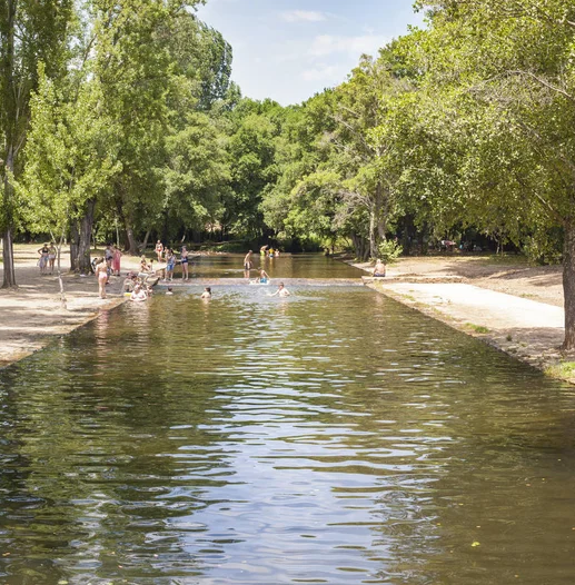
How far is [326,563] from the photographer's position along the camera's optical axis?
7814 millimetres

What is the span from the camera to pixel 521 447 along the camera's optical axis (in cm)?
1221

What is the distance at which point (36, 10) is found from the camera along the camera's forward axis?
134 ft

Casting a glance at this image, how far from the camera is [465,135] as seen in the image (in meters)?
19.3

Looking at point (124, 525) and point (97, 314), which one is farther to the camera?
point (97, 314)

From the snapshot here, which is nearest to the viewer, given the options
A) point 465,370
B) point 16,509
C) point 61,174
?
point 16,509

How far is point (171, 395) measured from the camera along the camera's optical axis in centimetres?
1579

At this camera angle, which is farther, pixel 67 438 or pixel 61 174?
pixel 61 174

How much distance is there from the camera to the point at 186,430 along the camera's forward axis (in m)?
13.1

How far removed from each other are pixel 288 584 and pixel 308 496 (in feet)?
8.26

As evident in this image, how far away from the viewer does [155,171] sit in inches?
2592

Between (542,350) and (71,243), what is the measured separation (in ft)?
121

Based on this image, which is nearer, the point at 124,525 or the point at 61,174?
the point at 124,525

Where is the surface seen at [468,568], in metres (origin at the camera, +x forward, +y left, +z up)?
(7.70, -1.44, -2.19)

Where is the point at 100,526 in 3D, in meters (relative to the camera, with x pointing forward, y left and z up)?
(8.74, 1.69, -2.12)

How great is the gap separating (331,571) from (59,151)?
94.7 ft

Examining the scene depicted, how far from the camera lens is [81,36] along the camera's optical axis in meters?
49.2

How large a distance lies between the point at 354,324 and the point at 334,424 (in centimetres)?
1441

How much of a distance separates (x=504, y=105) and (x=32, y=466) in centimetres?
1160

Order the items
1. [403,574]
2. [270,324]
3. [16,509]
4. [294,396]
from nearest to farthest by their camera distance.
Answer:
[403,574], [16,509], [294,396], [270,324]

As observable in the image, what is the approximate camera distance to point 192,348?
71.9 ft

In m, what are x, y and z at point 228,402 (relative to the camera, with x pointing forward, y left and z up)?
(15.19, 0.93, -1.72)

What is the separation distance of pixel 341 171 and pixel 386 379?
57.1 metres
